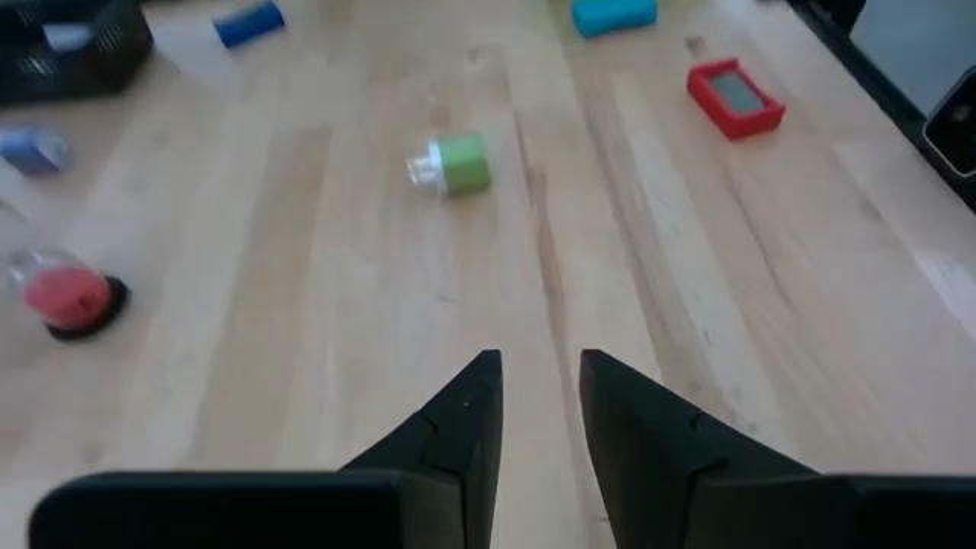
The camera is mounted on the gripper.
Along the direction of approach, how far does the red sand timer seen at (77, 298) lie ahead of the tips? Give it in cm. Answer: 15.8 cm.
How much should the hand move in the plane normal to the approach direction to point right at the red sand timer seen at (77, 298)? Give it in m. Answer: Left by 0.244 m, down by 0.048 m.
